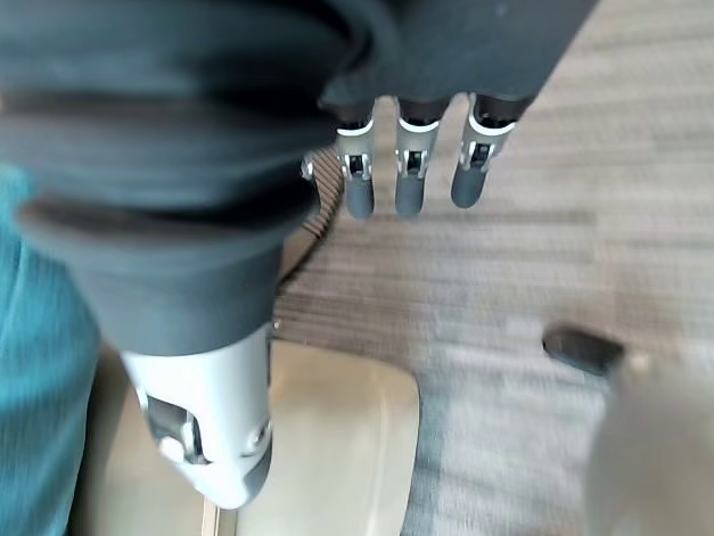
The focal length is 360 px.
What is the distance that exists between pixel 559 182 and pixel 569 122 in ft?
0.37

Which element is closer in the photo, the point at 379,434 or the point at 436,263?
the point at 379,434

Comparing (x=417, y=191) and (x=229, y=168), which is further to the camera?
(x=417, y=191)

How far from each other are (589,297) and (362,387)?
1.259 feet

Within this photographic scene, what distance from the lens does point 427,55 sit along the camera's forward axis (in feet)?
0.20

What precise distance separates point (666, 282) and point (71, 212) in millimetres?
676

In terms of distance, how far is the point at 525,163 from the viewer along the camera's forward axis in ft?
2.13

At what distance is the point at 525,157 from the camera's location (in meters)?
0.65

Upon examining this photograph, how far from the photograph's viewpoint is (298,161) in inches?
2.14

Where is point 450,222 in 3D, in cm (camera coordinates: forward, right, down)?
(67.0, 17.0, -8.3)

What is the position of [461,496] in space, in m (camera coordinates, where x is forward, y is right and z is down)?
(0.555, 0.163, 0.358)

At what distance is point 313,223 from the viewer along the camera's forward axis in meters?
0.77

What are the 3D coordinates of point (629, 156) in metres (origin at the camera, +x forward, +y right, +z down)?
(0.593, 0.426, -0.174)

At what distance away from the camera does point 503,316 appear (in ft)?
1.95

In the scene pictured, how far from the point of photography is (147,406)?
5.8cm

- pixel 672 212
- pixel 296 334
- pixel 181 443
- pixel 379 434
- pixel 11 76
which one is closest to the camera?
pixel 11 76

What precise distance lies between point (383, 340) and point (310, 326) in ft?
0.53

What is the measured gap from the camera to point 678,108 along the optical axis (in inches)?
23.09

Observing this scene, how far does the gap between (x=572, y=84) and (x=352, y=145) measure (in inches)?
27.37

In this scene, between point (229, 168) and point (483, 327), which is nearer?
point (229, 168)

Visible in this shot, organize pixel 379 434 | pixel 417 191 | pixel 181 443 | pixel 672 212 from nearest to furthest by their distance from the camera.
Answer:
pixel 181 443, pixel 417 191, pixel 379 434, pixel 672 212

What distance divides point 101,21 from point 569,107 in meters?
0.77

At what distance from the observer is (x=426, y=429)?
1.954ft
